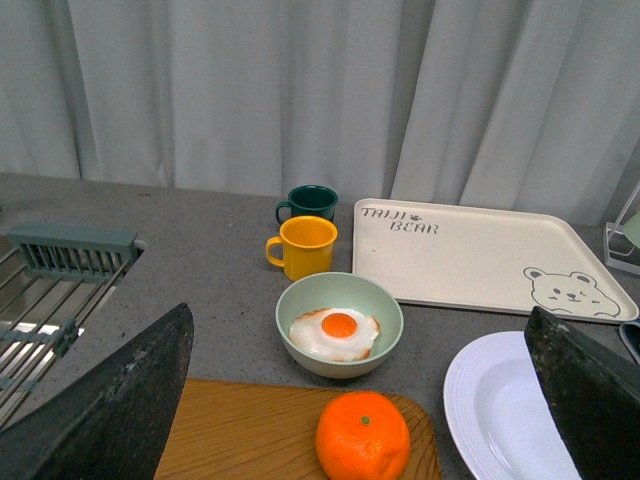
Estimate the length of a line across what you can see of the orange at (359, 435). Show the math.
True span ≈ 7.2 cm
Edge pixels: (316, 435), (409, 435)
Span in the image = 409 - 316 = 93 px
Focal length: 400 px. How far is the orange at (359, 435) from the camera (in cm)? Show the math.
Distance = focal length * true span / span in the image = 400 * 7.2 / 93 = 31.0 cm
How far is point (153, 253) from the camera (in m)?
0.592
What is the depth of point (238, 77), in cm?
64.1
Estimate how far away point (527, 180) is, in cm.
70.1
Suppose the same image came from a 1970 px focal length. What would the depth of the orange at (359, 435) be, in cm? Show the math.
Distance = focal length * true span / span in the image = 1970 * 7.2 / 93 = 152.5 cm
